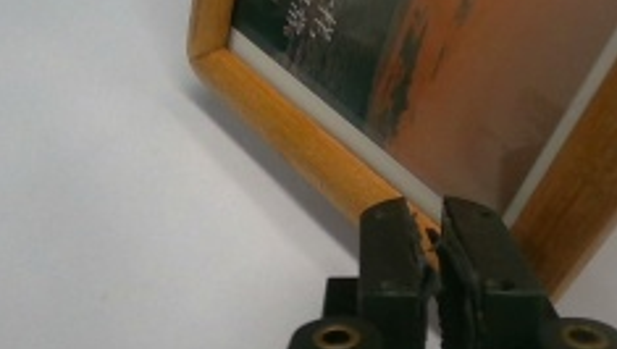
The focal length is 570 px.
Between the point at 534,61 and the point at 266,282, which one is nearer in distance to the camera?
the point at 534,61

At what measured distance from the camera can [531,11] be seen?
85mm

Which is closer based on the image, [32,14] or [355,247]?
[355,247]

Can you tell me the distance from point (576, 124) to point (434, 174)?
0.026 meters

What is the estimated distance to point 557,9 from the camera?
8.2 cm

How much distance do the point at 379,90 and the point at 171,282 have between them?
0.226 feet

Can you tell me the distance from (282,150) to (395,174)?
0.039 meters

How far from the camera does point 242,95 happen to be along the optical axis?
0.156 metres

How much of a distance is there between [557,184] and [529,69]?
1.8 centimetres

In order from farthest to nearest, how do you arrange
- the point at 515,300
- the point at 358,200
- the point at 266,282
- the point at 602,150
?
the point at 266,282 > the point at 358,200 > the point at 602,150 > the point at 515,300

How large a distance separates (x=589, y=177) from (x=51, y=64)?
0.555ft

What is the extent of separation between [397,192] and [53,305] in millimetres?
89

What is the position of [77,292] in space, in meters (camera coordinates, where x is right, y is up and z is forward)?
(-0.056, -0.029, 0.145)

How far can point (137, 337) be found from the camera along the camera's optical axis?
13.6cm

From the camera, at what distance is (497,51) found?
90 millimetres

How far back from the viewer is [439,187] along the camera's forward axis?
0.344ft

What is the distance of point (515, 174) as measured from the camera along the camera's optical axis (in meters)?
0.090

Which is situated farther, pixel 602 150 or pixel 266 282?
pixel 266 282

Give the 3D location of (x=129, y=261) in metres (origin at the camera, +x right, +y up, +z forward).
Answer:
(-0.044, -0.022, 0.149)

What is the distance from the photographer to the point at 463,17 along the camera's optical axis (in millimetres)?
94

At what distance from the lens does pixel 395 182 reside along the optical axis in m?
0.118

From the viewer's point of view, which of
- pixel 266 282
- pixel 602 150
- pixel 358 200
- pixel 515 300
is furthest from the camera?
pixel 266 282

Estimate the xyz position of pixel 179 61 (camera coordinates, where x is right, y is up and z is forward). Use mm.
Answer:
(-40, 36, 192)
